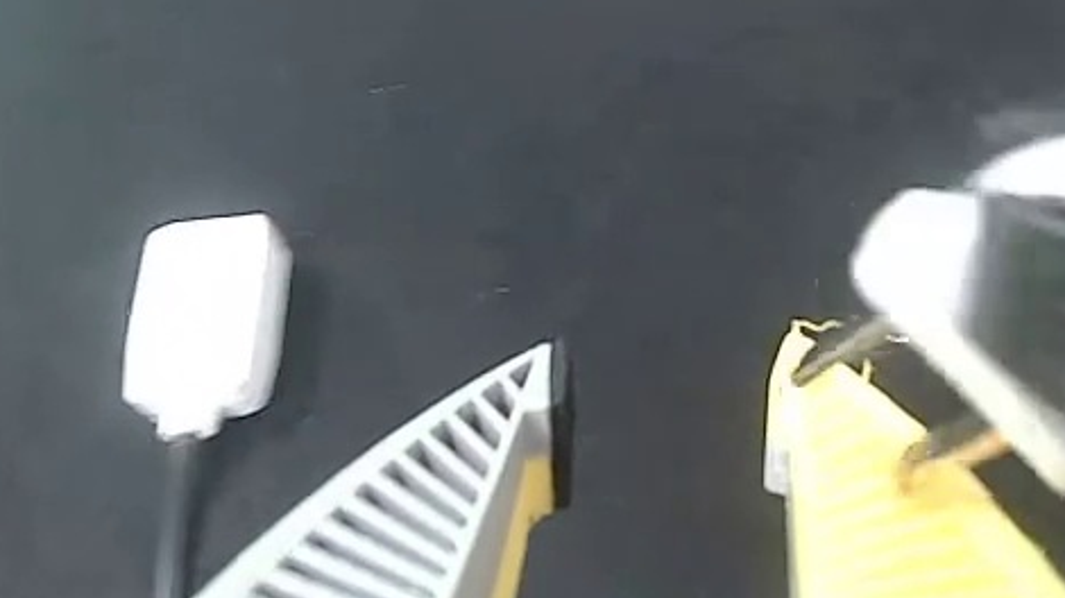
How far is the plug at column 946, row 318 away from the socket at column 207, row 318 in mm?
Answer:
213
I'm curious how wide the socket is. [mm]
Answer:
39
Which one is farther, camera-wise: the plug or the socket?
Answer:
socket
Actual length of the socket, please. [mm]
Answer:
59
